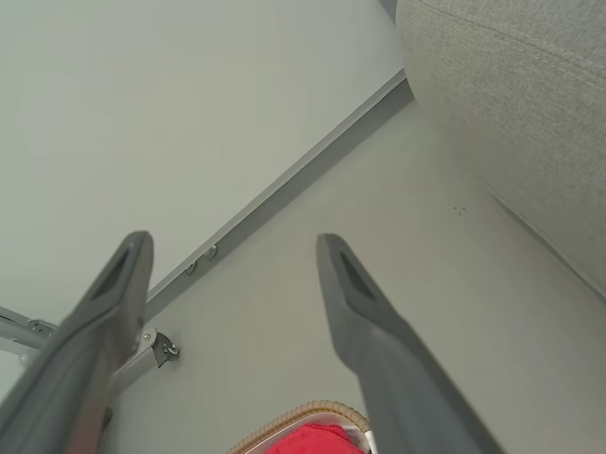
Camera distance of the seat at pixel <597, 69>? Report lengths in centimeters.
22.9 centimeters

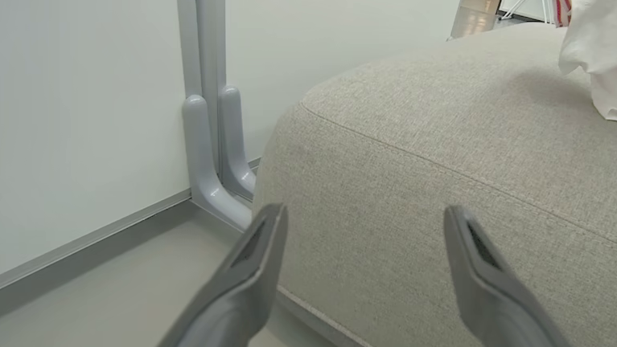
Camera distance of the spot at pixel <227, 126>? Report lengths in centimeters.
67.5 centimeters

